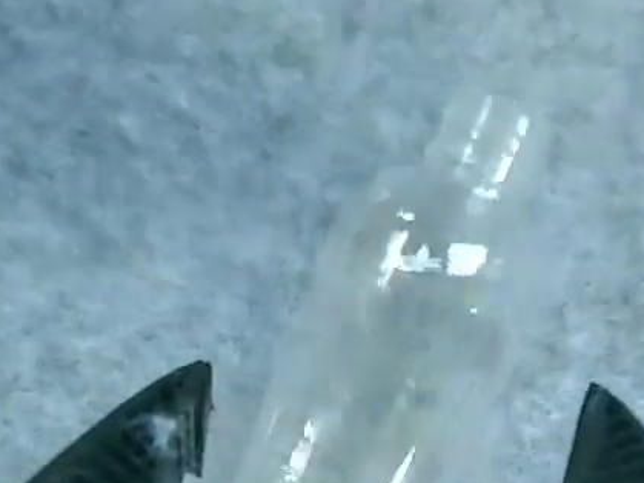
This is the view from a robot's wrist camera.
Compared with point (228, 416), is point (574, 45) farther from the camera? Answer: no
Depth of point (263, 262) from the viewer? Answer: Approximately 15.4cm.
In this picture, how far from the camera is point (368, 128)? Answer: Approximately 14.5cm.
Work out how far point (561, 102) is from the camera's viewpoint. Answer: It's 14.6cm away.
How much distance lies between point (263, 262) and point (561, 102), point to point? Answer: Looks like 7.1cm.
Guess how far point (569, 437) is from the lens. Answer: Maybe 17.2cm.
